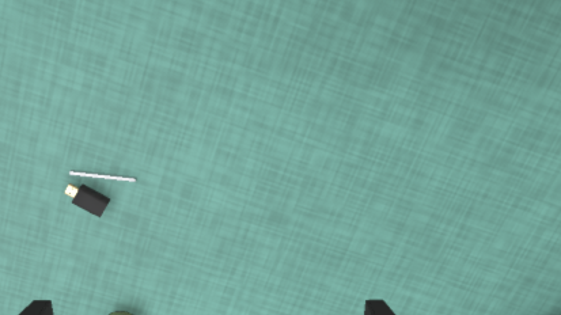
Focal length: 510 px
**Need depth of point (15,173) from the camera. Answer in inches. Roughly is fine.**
13 in.

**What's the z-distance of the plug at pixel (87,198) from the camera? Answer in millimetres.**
325 mm.

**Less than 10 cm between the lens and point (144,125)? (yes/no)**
No.

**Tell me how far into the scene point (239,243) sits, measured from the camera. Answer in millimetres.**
352 mm.

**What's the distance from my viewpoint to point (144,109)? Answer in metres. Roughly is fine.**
0.32 m.

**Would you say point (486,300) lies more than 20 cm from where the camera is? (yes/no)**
Yes.

